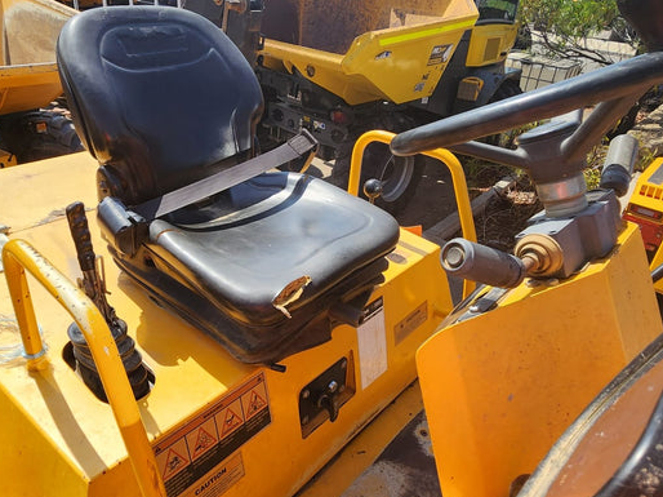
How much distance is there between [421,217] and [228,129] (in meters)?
3.63

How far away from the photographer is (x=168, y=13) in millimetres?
1982

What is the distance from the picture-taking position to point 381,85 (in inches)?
177

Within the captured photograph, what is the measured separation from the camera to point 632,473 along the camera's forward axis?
1.65 feet

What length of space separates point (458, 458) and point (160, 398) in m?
0.77

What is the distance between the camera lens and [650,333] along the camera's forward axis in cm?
113

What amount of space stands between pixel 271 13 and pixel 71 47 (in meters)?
4.83

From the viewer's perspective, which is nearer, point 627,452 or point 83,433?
point 627,452

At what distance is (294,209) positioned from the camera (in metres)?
1.96

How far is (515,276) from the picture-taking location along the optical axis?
96 centimetres

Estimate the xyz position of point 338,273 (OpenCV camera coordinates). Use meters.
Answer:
(0.02, 0.07, 1.57)

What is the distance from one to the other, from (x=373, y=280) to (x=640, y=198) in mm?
2599

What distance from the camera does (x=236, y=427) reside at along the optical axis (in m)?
1.47

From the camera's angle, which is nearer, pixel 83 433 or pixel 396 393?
pixel 83 433

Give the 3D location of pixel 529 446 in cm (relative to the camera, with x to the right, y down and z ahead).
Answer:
(36, 36, 101)

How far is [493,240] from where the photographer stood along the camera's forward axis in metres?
4.73

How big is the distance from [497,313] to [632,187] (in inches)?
145

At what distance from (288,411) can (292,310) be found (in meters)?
0.40

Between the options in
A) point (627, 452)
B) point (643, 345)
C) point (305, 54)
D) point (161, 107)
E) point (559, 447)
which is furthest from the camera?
point (305, 54)

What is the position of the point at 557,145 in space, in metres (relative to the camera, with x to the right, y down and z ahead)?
(0.42, -0.20, 1.01)

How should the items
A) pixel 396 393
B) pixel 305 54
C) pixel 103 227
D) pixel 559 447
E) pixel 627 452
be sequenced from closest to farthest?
pixel 627 452
pixel 559 447
pixel 103 227
pixel 396 393
pixel 305 54

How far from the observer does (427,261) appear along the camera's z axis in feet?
7.39

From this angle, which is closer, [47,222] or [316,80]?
[47,222]
